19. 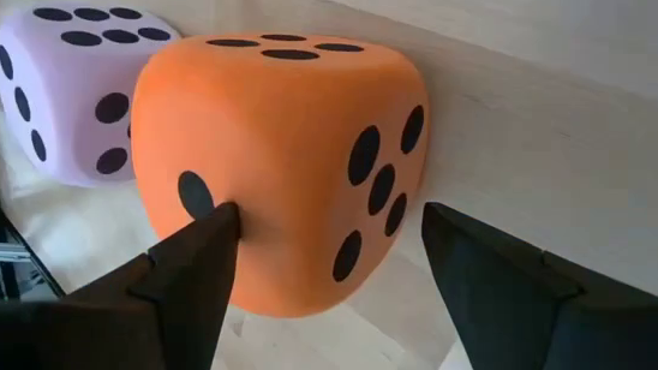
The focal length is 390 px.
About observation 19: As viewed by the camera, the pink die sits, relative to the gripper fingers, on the left.
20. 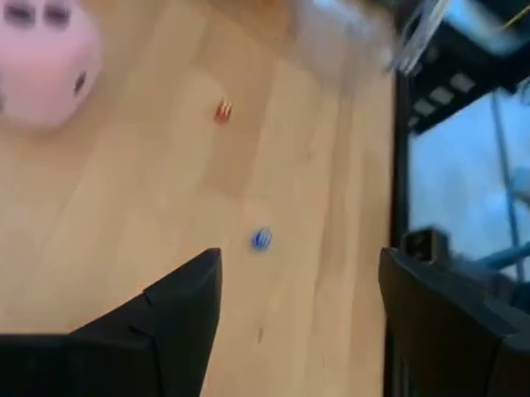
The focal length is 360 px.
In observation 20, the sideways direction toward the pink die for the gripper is left.
